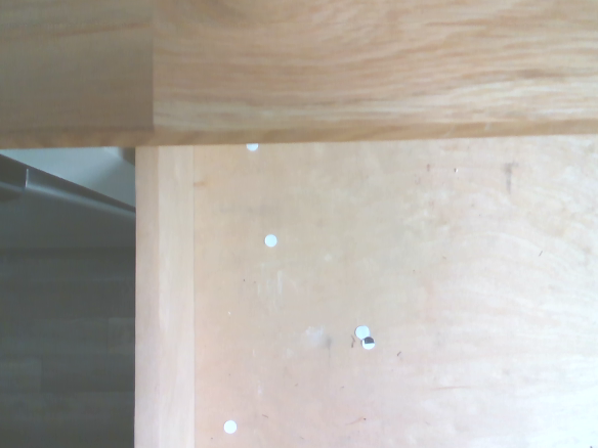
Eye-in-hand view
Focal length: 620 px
Could you figure out which of the surface at [50, 348] and the surface at [186, 306] is farther away? surface at [50, 348]
please estimate depth for the surface at [82, 312]
(in cm) Number only. 121.0
What distance is the surface at [334, 227] from the camera at? (in cm) Number only. 39.8
So how far away from us is the surface at [478, 412] in this picture? (in cm) Number only. 39.3
Tell me the distance from the viewpoint to the surface at [30, 352]. (in cm) Number only. 120.0
Between the surface at [186, 306] and the surface at [75, 384], what's the distance? (in cm) Number only. 93.0
The surface at [75, 384] is how far from the camera? (in cm) Number only. 119.7
